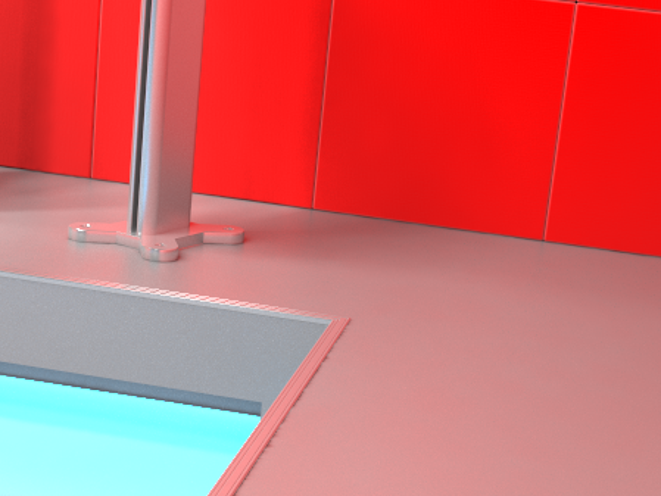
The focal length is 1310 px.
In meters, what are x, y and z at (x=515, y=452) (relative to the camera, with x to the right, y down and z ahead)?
(0.22, 0.25, 1.57)

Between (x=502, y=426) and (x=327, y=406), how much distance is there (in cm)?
22

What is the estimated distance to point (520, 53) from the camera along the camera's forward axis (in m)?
2.66

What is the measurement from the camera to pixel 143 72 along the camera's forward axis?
2305 millimetres

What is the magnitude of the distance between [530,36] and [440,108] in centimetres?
24

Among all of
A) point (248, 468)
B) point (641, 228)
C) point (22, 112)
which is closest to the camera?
point (248, 468)

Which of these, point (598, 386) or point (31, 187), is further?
point (31, 187)

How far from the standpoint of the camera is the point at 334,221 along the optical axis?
2728mm

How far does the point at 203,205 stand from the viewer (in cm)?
276

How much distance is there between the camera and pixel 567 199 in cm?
271

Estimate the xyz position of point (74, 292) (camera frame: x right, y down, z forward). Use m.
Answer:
(-0.41, 0.07, 2.10)

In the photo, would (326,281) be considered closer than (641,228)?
Yes

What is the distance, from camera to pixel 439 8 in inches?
105

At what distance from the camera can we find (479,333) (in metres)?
2.04

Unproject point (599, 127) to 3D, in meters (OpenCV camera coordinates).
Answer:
(0.55, -0.25, 2.66)

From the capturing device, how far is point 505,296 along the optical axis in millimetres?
2273

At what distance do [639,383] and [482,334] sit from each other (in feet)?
0.89

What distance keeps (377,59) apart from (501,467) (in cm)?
137

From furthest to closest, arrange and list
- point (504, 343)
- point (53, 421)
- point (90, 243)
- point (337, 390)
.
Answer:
point (90, 243), point (53, 421), point (504, 343), point (337, 390)

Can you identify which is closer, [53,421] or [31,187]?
[53,421]

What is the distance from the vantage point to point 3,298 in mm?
2128

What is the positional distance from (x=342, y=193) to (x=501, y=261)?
1.42ft

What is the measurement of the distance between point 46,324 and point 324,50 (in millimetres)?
930
